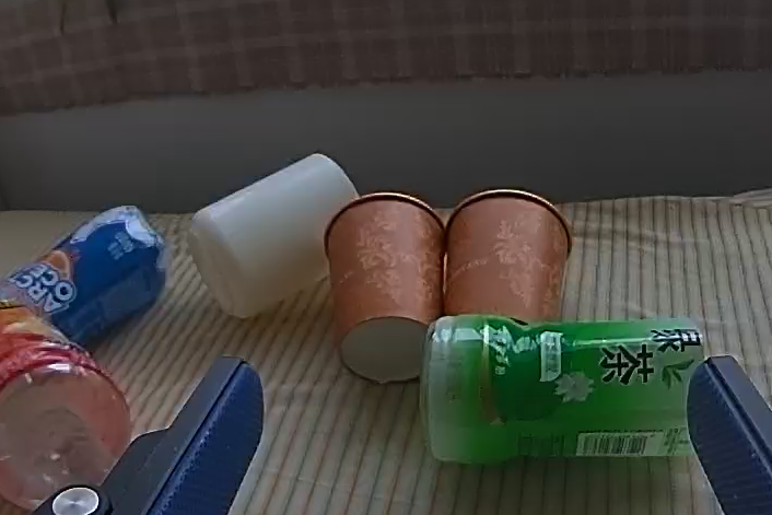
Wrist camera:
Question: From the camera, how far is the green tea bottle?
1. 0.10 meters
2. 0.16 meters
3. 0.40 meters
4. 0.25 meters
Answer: 4

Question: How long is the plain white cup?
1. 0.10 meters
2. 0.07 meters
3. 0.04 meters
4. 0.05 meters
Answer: 1

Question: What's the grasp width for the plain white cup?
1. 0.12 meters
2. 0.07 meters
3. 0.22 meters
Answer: 2

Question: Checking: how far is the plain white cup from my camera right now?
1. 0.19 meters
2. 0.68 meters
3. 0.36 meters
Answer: 3

